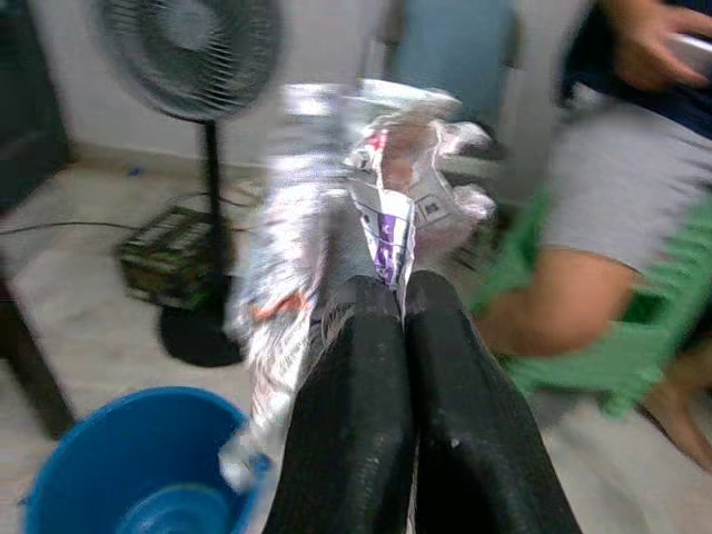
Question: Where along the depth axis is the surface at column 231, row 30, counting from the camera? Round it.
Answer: Around 63 cm.

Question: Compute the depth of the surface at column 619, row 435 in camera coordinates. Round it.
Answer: The depth is 97 cm.

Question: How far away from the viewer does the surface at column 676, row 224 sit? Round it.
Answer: Its depth is about 62 cm.

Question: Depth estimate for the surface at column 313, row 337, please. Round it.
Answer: It's roughly 12 cm from the lens.

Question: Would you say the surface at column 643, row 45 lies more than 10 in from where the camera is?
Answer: yes

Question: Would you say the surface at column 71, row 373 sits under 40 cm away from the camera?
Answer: no

